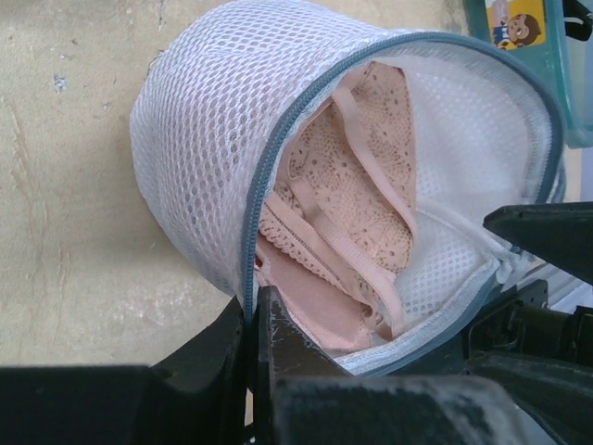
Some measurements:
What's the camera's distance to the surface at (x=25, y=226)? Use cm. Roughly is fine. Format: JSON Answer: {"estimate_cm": 18}
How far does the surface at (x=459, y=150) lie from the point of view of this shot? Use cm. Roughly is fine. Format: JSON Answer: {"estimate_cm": 22}
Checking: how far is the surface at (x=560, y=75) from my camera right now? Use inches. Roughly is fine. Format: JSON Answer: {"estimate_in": 14}
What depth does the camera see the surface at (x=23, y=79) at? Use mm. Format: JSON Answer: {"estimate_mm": 177}
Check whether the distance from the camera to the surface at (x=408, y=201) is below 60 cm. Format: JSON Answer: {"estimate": true}
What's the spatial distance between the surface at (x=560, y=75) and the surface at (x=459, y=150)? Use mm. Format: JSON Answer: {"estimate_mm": 206}
